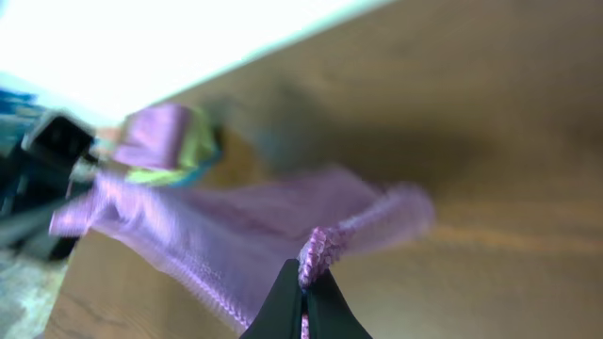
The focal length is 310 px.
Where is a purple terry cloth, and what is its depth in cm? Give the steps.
Pixel: (147, 151)
Opposite edges: (143, 167), (160, 105)
Size in the image = sqrt((160 - 143)^2 + (167 - 105)^2) = 64 px
True size ≈ 11.2 cm
Depth = focal length * true size / size in the image = 310 * 11.2 / 64 = 54.2 cm
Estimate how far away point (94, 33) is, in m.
0.682
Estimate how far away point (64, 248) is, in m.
0.253
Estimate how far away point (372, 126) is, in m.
0.365
